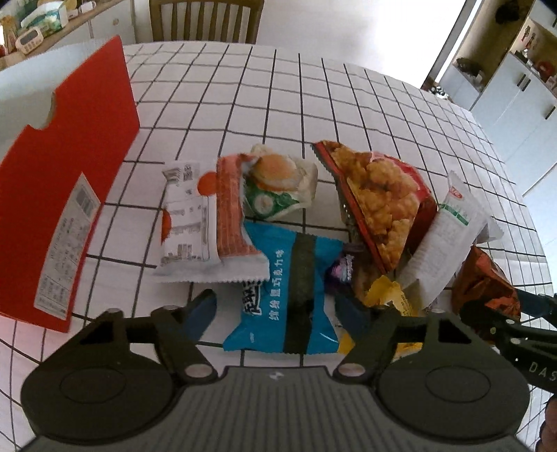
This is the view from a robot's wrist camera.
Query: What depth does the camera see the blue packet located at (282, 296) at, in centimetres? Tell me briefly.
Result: 13.6 centimetres or so.
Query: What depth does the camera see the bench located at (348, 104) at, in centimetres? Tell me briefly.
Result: 28.5 centimetres or so.
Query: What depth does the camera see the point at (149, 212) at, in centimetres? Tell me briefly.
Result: 17.9 centimetres or so.
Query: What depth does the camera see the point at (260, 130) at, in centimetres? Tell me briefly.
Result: 23.6 centimetres or so.
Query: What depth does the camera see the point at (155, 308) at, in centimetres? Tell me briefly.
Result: 14.9 centimetres or so.
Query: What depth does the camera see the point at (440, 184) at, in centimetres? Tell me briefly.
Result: 24.8 centimetres or so.
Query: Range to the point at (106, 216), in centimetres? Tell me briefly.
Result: The camera is 17.2 centimetres from the point at (106, 216).
